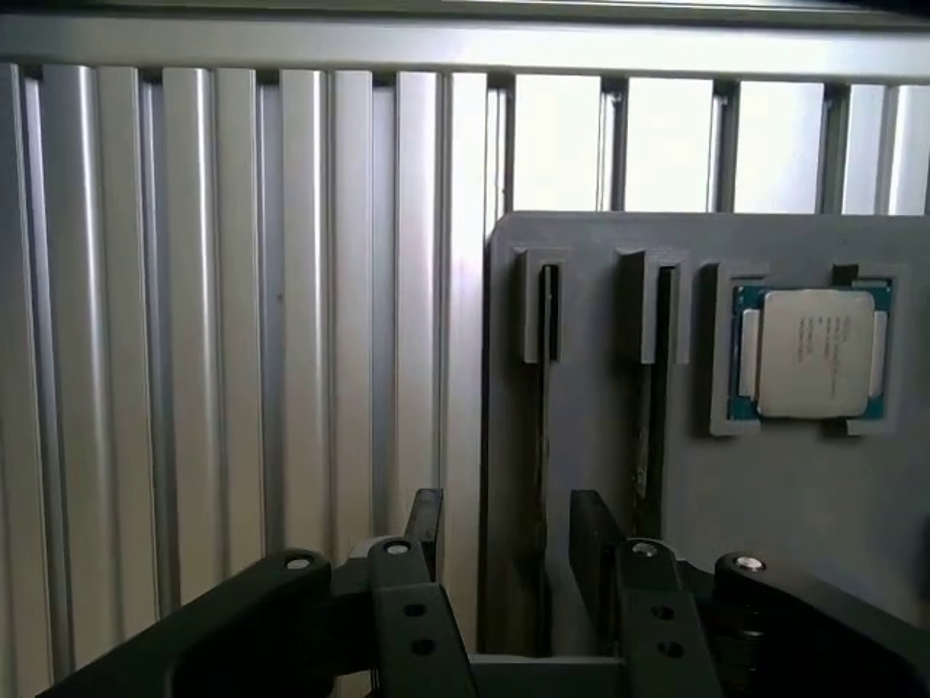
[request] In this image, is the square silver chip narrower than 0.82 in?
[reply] No
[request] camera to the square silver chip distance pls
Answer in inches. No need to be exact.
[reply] Approx. 7 in
